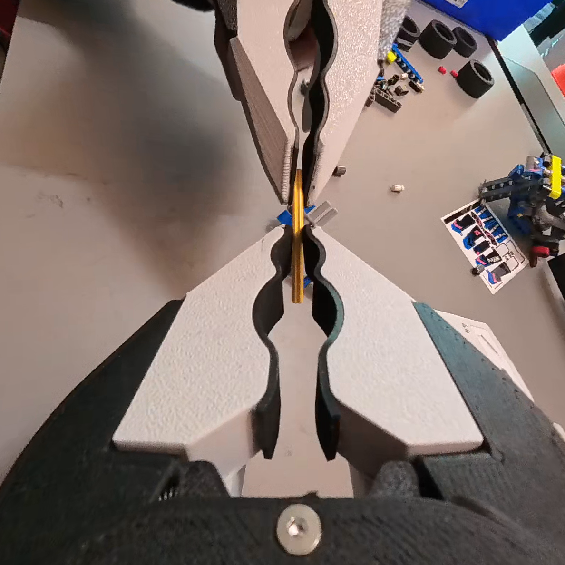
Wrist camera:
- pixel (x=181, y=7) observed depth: 0.295 m.
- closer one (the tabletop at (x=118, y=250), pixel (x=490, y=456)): Pixel (x=490, y=456).
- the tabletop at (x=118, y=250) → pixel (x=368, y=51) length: 0.151 m.
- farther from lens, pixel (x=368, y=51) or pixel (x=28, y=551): Pixel (x=368, y=51).
